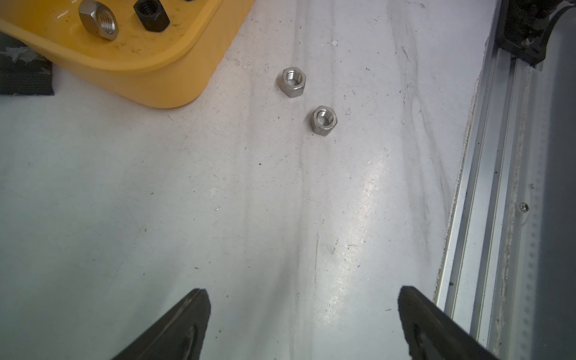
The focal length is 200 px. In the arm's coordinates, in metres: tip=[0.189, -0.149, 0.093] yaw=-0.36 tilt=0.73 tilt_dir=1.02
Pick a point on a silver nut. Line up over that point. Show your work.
Silver nut: at (322, 119)
Spot straight below the gripper: (280, 267)
Gap right in the image ≈ 0.042 m
Gap up in the image ≈ 0.131 m
Image right, in the arm's axes = (cos(yaw), sin(yaw)) = (cos(-0.36), sin(-0.36)) = (0.936, -0.352)
Image up, in the arm's axes = (-sin(yaw), cos(yaw)) = (0.352, 0.936)
Move = gap right × image right + gap up × image up = 0.042 × (0.936, -0.352) + 0.131 × (0.352, 0.936) = (0.085, 0.108) m
Goal = tip + move = (0.189, -0.149) + (0.085, 0.108) = (0.274, -0.041) m
Distance to move = √(0.085² + 0.108²) = 0.137 m
Lined up before moving (within 0.02 m)? 0.137 ≥ 0.02, so no
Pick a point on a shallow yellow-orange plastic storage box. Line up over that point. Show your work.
Shallow yellow-orange plastic storage box: at (157, 68)
Spot straight below the gripper: (280, 267)
Gap right in the image ≈ -0.084 m
Gap up in the image ≈ 0.120 m
Image right, in the arm's axes = (cos(yaw), sin(yaw)) = (cos(-0.36), sin(-0.36)) = (0.936, -0.352)
Image up, in the arm's axes = (-sin(yaw), cos(yaw)) = (0.352, 0.936)
Move = gap right × image right + gap up × image up = -0.084 × (0.936, -0.352) + 0.120 × (0.352, 0.936) = (-0.036, 0.142) m
Goal = tip + move = (0.189, -0.149) + (-0.036, 0.142) = (0.153, -0.007) m
Distance to move = √((-0.036)² + 0.142²) = 0.146 m
Lined up before moving (within 0.02 m)? 0.146 ≥ 0.02, so no
